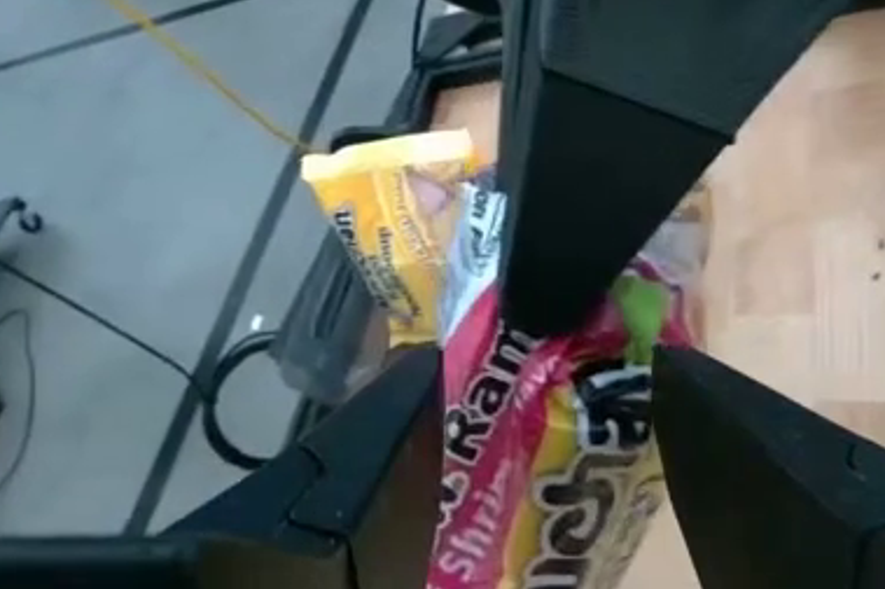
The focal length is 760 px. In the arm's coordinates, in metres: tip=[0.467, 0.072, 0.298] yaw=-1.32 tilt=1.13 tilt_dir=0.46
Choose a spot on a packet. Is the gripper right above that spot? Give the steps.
Packet: pixel (533, 508)
Going straight down, the gripper lands at: (540, 368)
Gap right in the image ~ -0.007 m
Gap up in the image ~ -0.014 m
Image right, in the arm's axes = (cos(yaw), sin(yaw)) = (cos(-1.32), sin(-1.32)) = (0.248, -0.969)
Image up, in the arm's axes = (-sin(yaw), cos(yaw)) = (0.969, 0.248)
Move = gap right * image right + gap up * image up = -0.007 * (0.248, -0.969) + (-0.014) * (0.969, 0.248) = (-0.015, 0.003) m
Goal = tip + move = (0.467, 0.072) + (-0.015, 0.003) = (0.452, 0.075) m
Distance to move = sqrt((-0.015)**2 + 0.003**2) = 0.015 m
Lined up (within 0.02 m)? 0.015 < 0.02, so yes
